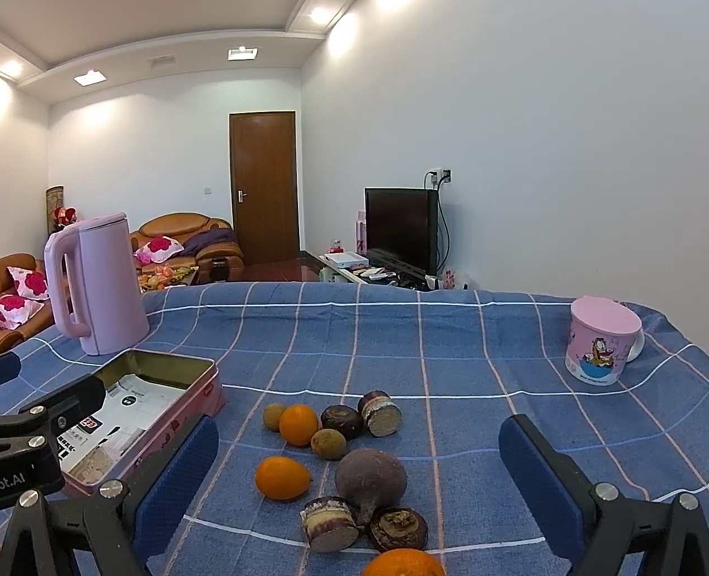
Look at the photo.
[request] what depth is pixel column 179, row 469 at
(in mm) No need to be exact.
[reply] 75mm
[request] In terms of depth, which comes first from the camera: the dark round fruit at column 399, row 528 or the tin at column 170, row 366?
[reply] The dark round fruit
[request] Depth ordering question: the pink cartoon cup at column 601, row 341 in front of the bigger purple-brown fruit at column 371, row 477 relative to the camera?
[reply] No
